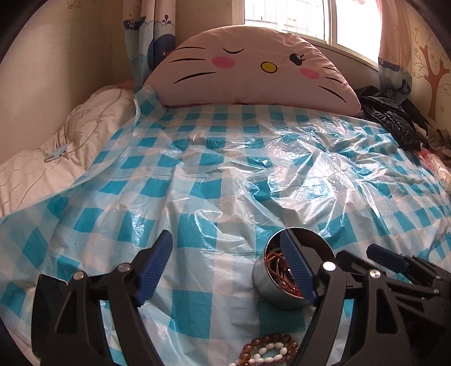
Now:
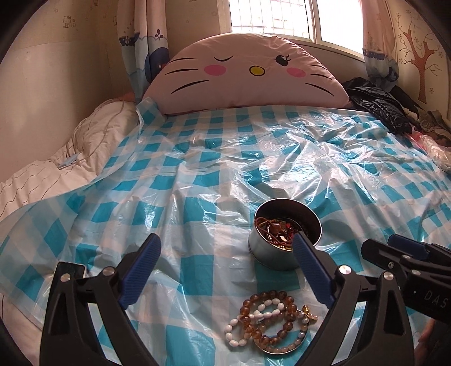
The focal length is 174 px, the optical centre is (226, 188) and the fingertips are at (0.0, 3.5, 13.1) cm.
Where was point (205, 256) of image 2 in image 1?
[202, 293]
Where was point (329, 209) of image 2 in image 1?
[344, 240]
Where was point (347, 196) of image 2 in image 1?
[363, 225]
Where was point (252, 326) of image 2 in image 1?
out of view
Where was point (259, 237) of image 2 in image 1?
[267, 276]
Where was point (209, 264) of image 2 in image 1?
[207, 304]
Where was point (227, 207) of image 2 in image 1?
[230, 230]
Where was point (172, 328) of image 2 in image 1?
out of view
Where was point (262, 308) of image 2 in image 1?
[263, 351]
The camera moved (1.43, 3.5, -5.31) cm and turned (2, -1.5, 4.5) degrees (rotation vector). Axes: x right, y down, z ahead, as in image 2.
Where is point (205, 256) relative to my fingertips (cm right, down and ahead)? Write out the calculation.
In image 1: (202, 293)
Lens distortion: too large to triangulate
Depth ≈ 21.7 cm
Right of the camera ≈ -2.8 cm
Down from the camera ≈ 8.9 cm
Offset = (right, down, depth) - fingertips = (-2.8, 8.9, 21.7) - (0.0, 3.5, 13.1) = (-2.8, 5.4, 8.6) cm
Would the fingertips close on that exact spot? no
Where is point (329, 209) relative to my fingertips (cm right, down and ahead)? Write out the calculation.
In image 1: (344, 240)
Lens distortion: too large to triangulate
Depth ≈ 25.1 cm
Right of the camera ≈ 17.2 cm
Down from the camera ≈ 3.5 cm
Offset = (right, down, depth) - fingertips = (17.2, 3.5, 25.1) - (0.0, 3.5, 13.1) = (17.2, 0.0, 12.0) cm
Would the fingertips close on that exact spot? no
